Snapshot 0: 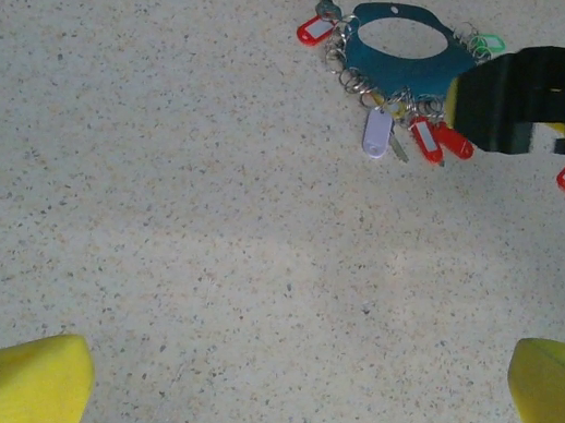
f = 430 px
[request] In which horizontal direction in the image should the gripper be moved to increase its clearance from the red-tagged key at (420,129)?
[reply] Left.
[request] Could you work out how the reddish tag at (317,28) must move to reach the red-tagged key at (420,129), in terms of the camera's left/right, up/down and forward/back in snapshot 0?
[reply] Right 9.7 cm, down 9.3 cm, forward 0.5 cm.
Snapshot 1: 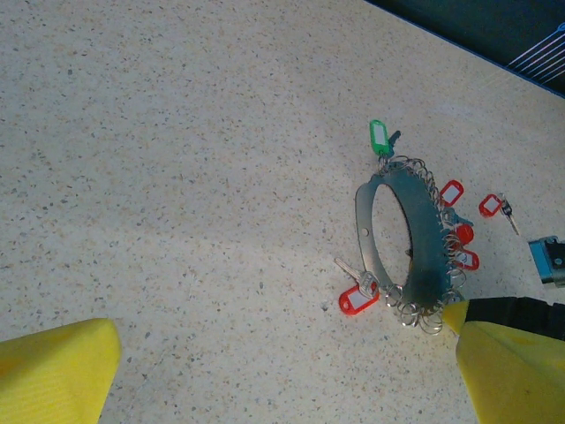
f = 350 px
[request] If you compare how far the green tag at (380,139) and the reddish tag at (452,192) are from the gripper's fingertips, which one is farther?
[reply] The reddish tag.
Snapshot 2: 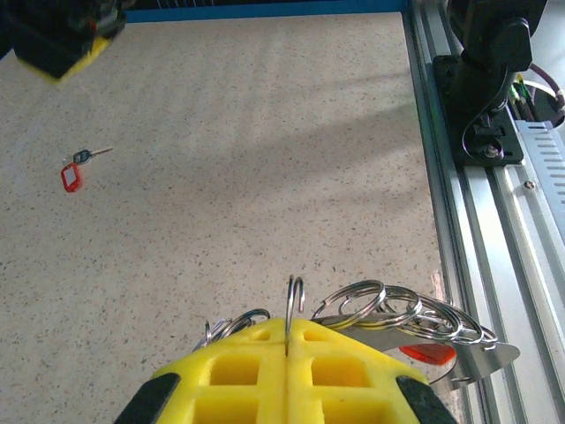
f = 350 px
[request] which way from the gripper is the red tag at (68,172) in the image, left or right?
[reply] Left.
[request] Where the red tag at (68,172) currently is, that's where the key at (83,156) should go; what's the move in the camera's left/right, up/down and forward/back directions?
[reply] Left 1.0 cm, down 2.2 cm, back 1.4 cm.
